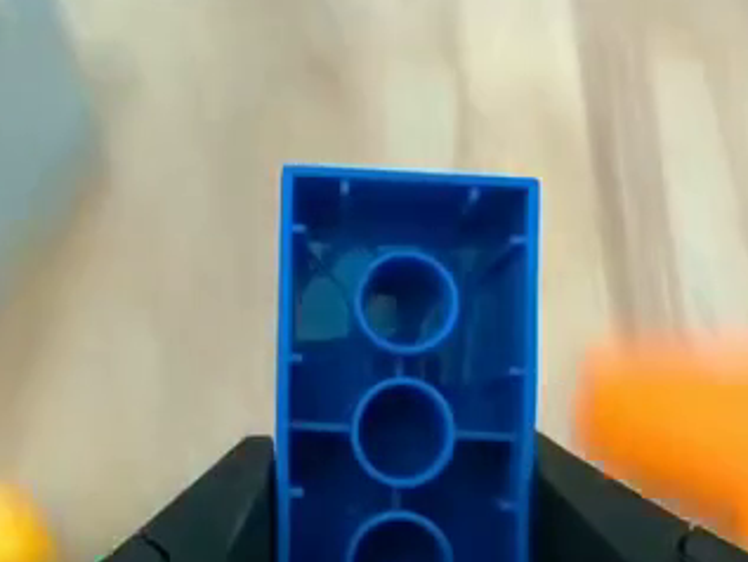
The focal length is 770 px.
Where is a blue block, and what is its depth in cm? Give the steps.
Pixel: (407, 445)
Edges: (277, 438), (532, 447)
Apparent span = √((532 − 277)² + (447 − 438)²) = 255 px
Real span ≈ 3.0 cm
Depth = focal length × real span ÷ apparent span = 770 × 3.0 ÷ 255 = 9.1 cm
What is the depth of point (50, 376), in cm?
26.0
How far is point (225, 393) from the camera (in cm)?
24.9
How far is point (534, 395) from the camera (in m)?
0.090
